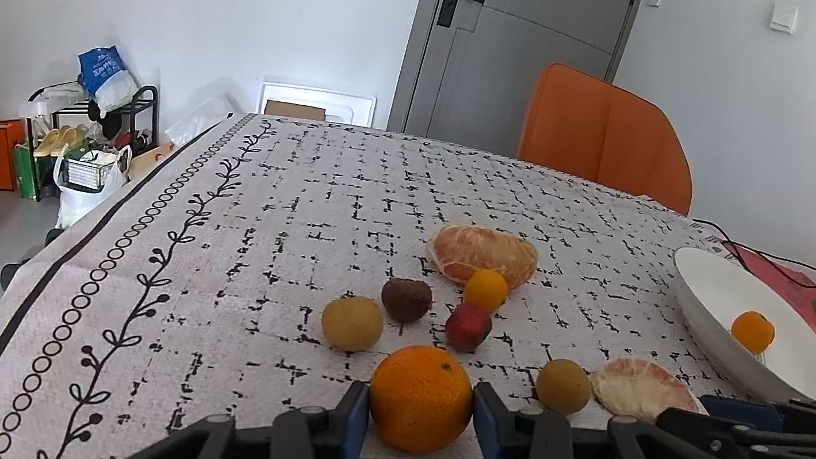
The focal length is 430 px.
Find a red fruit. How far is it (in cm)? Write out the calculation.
Position in the image: (468, 327)
Opposite edges: (450, 316), (483, 340)
Size in pixels = √((483 - 450)² + (340 - 316)²) = 41 px
Real size ≈ 2.0 cm
Depth = focal length · real size / size in pixels = 430 · 2.0 / 41 = 21.0 cm
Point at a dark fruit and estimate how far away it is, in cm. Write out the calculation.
Position in the image: (406, 299)
Opposite edges: (406, 278), (406, 325)
Size in pixels = 325 - 278 = 47 px
Real size ≈ 2.4 cm
Depth = focal length · real size / size in pixels = 430 · 2.4 / 47 = 22.0 cm
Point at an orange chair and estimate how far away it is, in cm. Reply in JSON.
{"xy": [606, 137], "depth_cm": 82.1}
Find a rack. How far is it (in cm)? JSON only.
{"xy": [153, 106], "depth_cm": 140.0}
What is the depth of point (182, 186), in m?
0.276
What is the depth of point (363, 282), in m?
0.239
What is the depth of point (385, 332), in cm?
21.3
